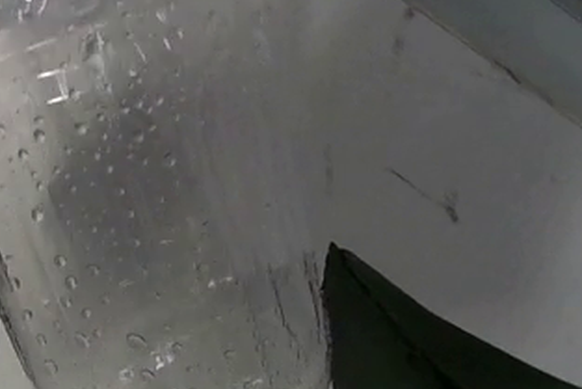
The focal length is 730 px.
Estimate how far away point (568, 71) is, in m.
0.167
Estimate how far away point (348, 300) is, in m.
0.124
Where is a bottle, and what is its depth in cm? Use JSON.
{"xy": [79, 75], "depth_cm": 13.5}
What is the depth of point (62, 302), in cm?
14.9
